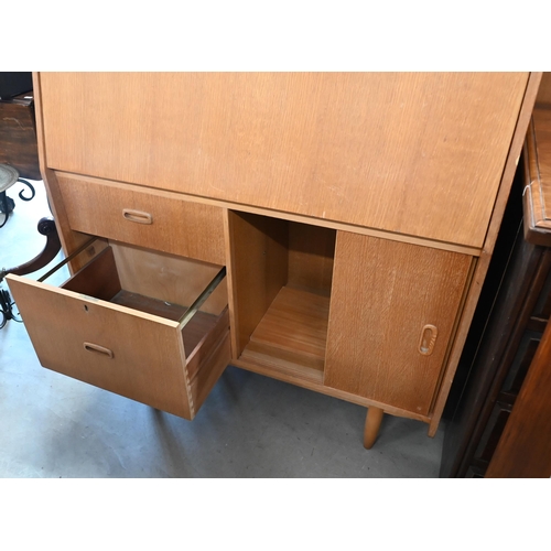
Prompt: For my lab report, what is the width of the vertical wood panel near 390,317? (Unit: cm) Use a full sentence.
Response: The true width of the vertical wood panel near 390,317 is 29.8 cm.

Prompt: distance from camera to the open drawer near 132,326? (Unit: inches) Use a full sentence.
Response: From where the picture was taken, the open drawer near 132,326 is about 53.9 in away.

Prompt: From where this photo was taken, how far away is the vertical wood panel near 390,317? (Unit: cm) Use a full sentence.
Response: The camera sees the vertical wood panel near 390,317 at a depth of 139.8 cm.

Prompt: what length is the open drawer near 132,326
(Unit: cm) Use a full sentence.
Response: Measured end to end, the open drawer near 132,326 is approximately 43.2 cm.

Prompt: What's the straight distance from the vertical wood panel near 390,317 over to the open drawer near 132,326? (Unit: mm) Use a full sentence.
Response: Between the vertical wood panel near 390,317 and the open drawer near 132,326, the distance is 483 mm.

